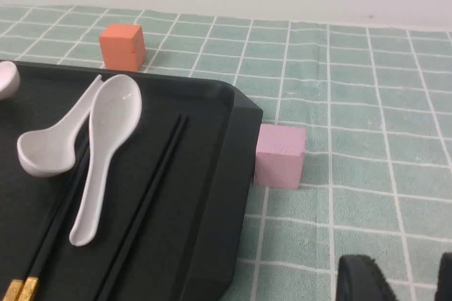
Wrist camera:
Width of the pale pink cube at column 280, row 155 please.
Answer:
0.034 meters.
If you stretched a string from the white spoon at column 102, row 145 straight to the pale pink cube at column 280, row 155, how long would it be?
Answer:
0.133 meters.
